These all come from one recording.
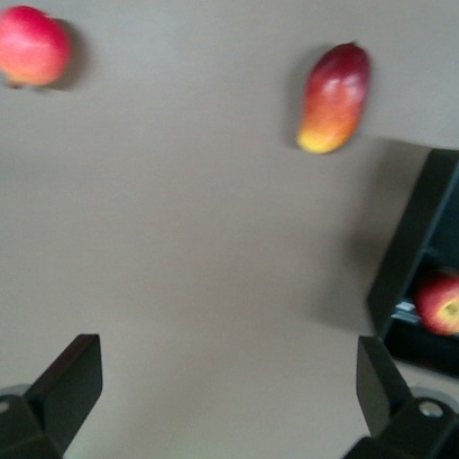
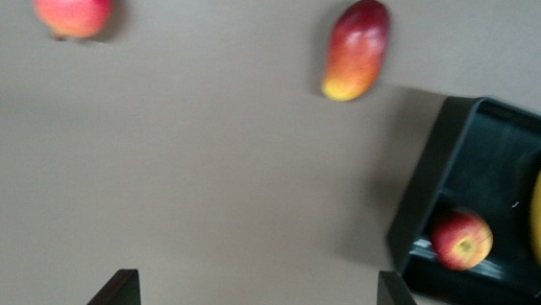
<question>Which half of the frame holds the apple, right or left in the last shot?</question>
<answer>right</answer>
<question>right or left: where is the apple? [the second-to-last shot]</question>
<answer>right</answer>
